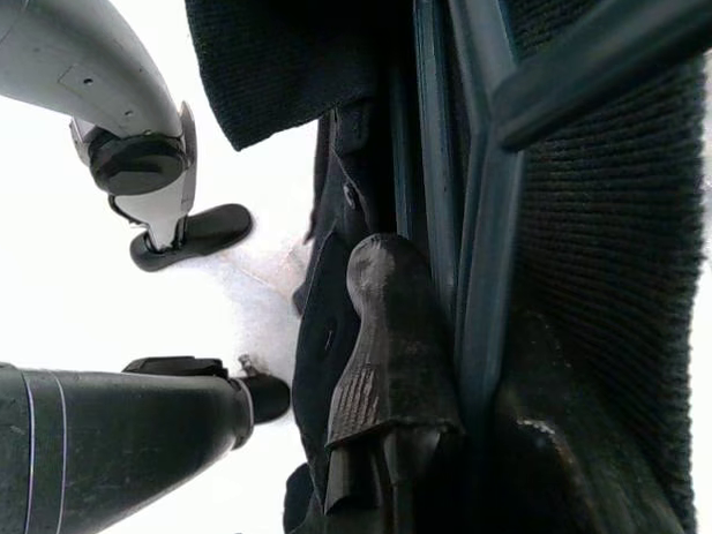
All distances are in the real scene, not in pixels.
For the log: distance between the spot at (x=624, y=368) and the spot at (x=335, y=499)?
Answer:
41 millimetres
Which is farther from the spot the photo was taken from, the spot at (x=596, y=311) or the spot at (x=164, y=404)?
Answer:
The spot at (x=164, y=404)
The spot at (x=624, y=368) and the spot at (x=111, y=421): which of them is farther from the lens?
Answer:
The spot at (x=111, y=421)
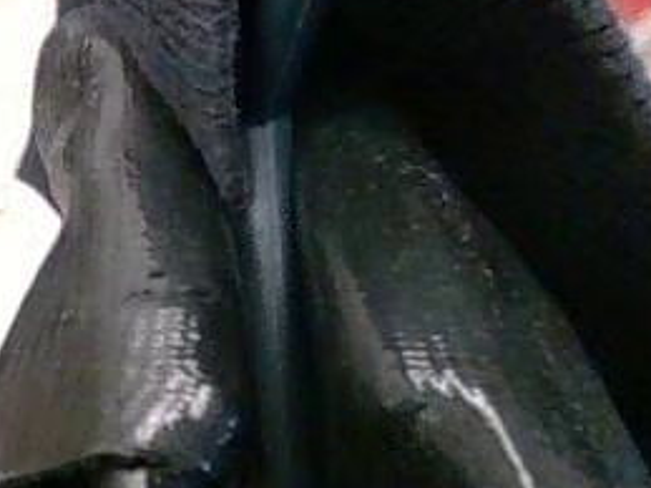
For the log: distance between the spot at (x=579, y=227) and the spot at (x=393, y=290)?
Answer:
25 millimetres
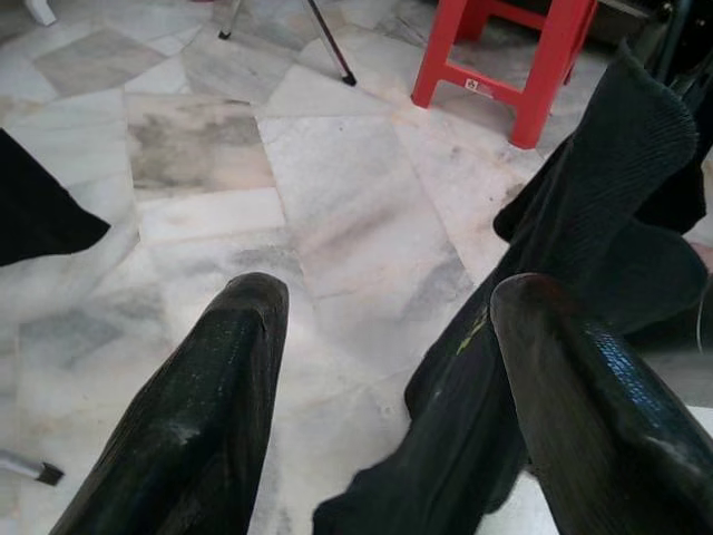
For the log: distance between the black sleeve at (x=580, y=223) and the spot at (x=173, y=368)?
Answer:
118 millimetres
